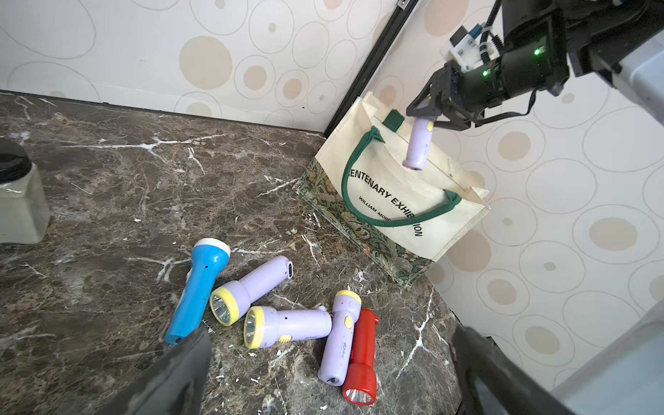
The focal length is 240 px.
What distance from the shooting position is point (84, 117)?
38.9 cm

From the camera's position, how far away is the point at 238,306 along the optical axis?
0.30m

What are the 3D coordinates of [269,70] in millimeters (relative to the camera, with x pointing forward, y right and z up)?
(592, -154, 316)

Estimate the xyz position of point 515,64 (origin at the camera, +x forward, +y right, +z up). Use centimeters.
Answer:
(30.2, 22.8, 16.7)

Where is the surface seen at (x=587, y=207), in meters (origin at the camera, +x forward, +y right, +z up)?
(0.468, 0.489, 0.000)

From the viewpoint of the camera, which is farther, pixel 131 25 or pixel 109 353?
pixel 131 25

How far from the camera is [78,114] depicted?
1.270 feet

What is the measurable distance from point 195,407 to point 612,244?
2.210 feet

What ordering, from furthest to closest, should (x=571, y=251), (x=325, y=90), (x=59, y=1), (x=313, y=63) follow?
(x=325, y=90), (x=313, y=63), (x=571, y=251), (x=59, y=1)

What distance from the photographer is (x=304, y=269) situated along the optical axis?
436 millimetres

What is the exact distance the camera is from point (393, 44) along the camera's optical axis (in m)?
0.69

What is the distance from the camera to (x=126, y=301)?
278 mm

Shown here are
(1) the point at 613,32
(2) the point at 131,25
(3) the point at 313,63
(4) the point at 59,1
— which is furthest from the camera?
(3) the point at 313,63

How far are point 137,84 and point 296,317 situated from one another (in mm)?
507

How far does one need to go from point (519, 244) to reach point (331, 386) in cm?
49.5

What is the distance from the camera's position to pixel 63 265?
0.27m

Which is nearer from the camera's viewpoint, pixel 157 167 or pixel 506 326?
pixel 157 167

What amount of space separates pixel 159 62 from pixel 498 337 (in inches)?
36.64

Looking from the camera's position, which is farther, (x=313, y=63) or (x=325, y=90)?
(x=325, y=90)

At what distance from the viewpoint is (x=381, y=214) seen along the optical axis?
45.4cm

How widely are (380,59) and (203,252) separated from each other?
2.234 ft

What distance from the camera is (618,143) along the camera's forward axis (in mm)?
432

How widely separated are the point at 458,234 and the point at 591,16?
0.32m
